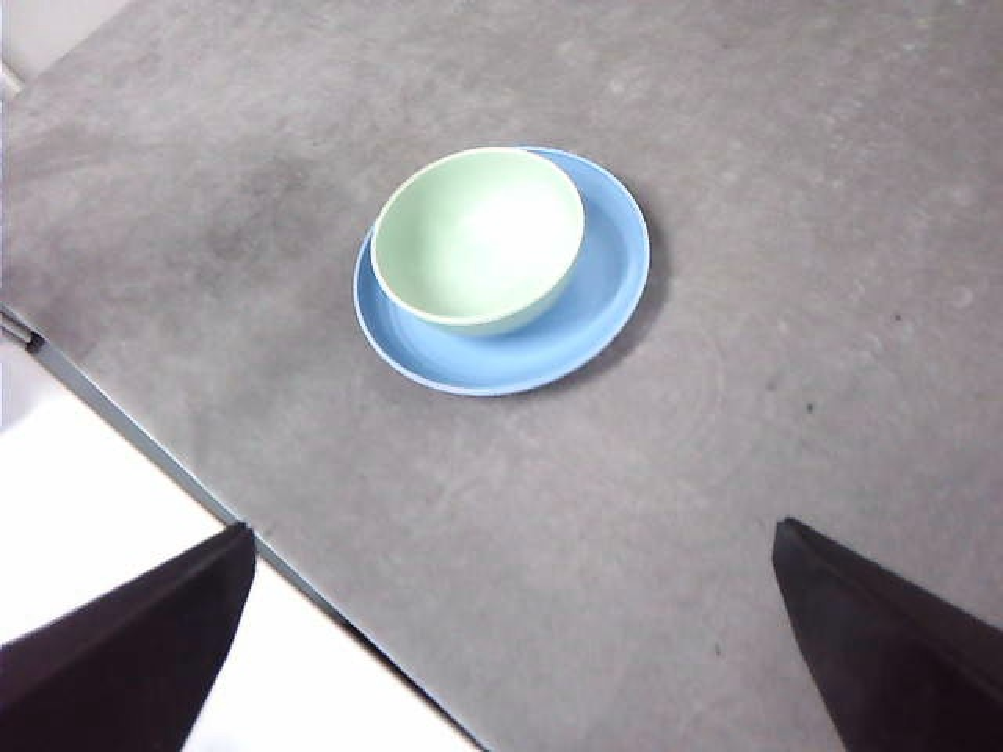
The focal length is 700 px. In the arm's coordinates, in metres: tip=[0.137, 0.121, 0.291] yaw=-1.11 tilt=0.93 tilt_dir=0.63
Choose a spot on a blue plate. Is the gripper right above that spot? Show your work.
Blue plate: at (524, 359)
Going straight down, the gripper lands at: (635, 709)
Error right in the image ≈ -0.052 m
Error up in the image ≈ 0.201 m
Image right, in the arm's axes = (cos(yaw), sin(yaw)) = (cos(-1.11), sin(-1.11)) = (0.445, -0.896)
Image up, in the arm's axes = (-sin(yaw), cos(yaw)) = (0.896, 0.445)
Move = error right × image right + error up × image up = -0.052 × (0.445, -0.896) + 0.201 × (0.896, 0.445) = (0.157, 0.136) m
New position = tip + move = (0.137, 0.121) + (0.157, 0.136) = (0.294, 0.257) m
Length of the move = √(0.157² + 0.136²) = 0.208 m
Lined up (within 0.02 m)? 0.208 ≥ 0.02, so no
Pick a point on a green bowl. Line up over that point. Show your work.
Green bowl: at (478, 234)
Going straight down, the gripper lands at: (635, 709)
Error right in the image ≈ -0.081 m
Error up in the image ≈ 0.298 m
Image right, in the arm's axes = (cos(yaw), sin(yaw)) = (cos(-1.11), sin(-1.11)) = (0.445, -0.896)
Image up, in the arm's axes = (-sin(yaw), cos(yaw)) = (0.896, 0.445)
Move = error right × image right + error up × image up = -0.081 × (0.445, -0.896) + 0.298 × (0.896, 0.445) = (0.231, 0.205) m
New position = tip + move = (0.137, 0.121) + (0.231, 0.205) = (0.368, 0.326) m
Length of the move = √(0.231² + 0.205²) = 0.309 m
Lined up already (within 0.02 m)? 0.309 ≥ 0.02, so no
